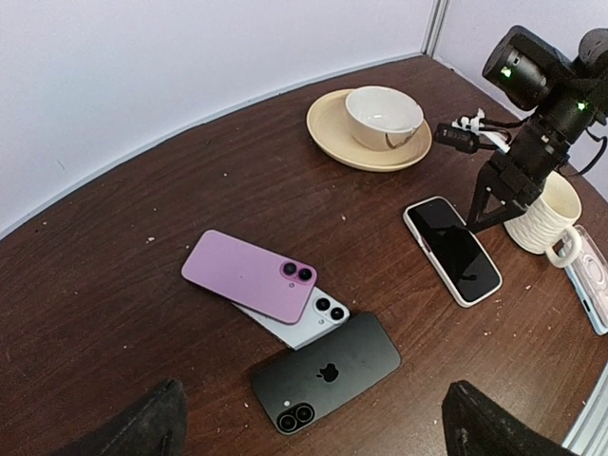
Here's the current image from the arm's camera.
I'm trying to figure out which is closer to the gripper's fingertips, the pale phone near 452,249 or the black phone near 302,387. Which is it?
The black phone

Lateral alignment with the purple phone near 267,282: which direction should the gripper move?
Left

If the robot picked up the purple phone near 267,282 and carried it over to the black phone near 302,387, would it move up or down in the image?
Down

